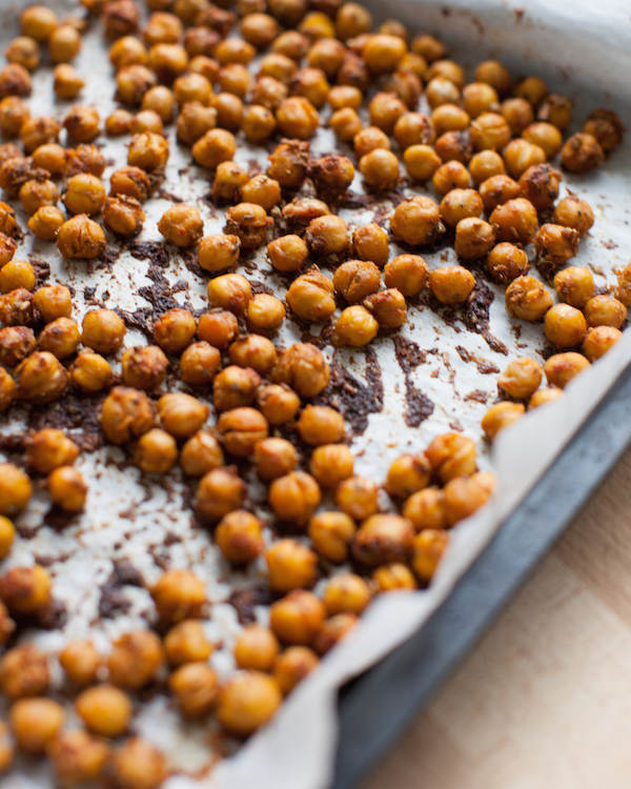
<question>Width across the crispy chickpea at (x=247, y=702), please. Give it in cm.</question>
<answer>0.8 centimetres</answer>
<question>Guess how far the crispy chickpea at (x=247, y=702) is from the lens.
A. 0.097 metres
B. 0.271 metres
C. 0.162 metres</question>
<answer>C</answer>
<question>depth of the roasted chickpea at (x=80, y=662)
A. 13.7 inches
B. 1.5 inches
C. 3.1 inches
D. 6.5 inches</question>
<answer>D</answer>
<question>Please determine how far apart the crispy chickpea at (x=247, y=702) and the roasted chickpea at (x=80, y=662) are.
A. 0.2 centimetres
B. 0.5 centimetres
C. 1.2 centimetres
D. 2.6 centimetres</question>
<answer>D</answer>
